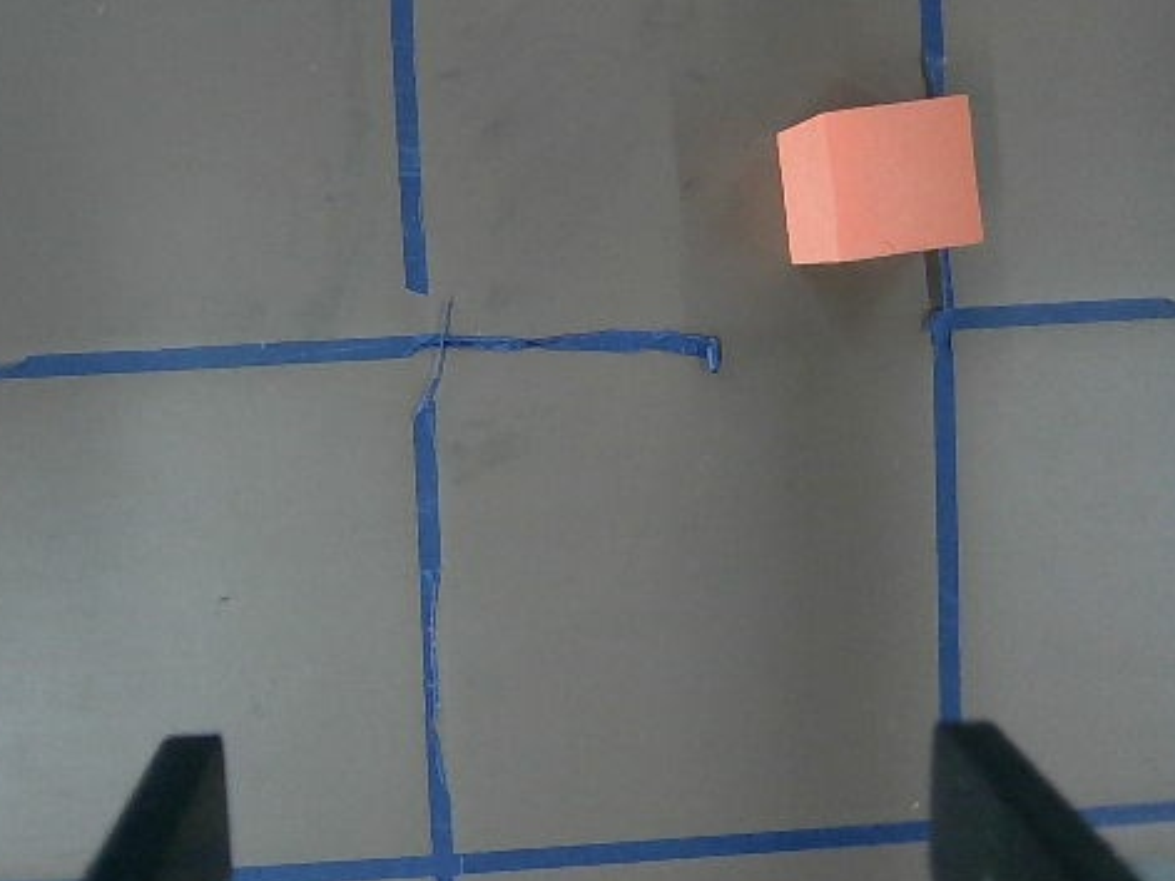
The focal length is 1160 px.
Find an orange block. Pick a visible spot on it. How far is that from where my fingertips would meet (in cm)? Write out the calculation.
Where the fingertips would meet: at (571, 757), depth ≈ 16.0 cm
Orange block: at (882, 180), depth ≈ 45.9 cm
Forward = object depth - fingertip depth = 45.9 - 16.0 = 29.9 cm
Right of the fingertips ≈ 14.6 cm
Down from the fingertips ≈ -12.2 cm
Straight-line distance = √(forward² + right² + down²) = √(29.9² + 14.6² + (-12.2)²) = 35.4 cm
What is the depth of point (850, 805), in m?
0.533
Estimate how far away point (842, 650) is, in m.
0.529
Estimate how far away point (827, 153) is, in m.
0.458
